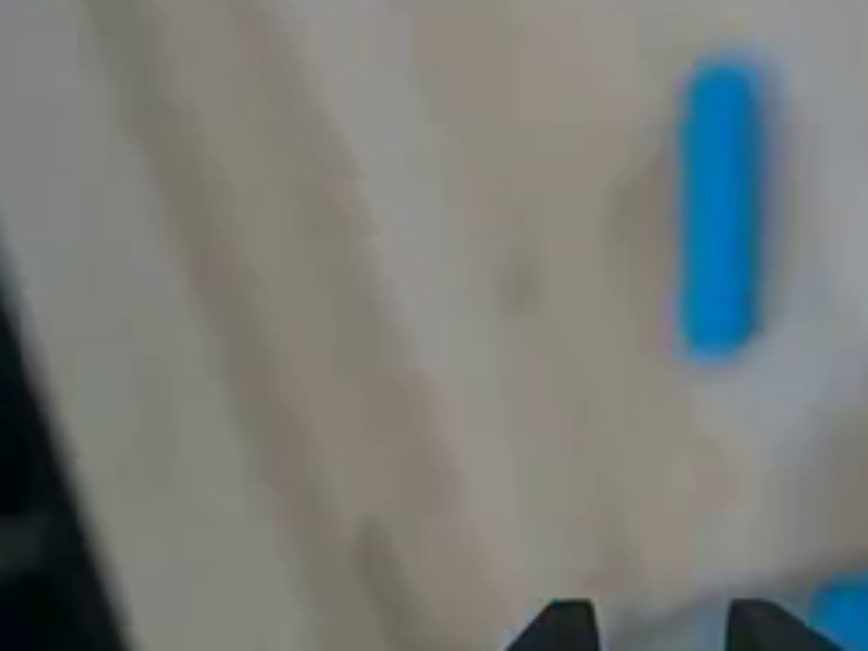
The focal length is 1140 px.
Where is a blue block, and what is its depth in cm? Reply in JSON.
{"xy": [726, 127], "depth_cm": 30.0}
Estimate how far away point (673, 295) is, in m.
0.330
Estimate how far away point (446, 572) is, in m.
0.361
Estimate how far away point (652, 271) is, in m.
0.331
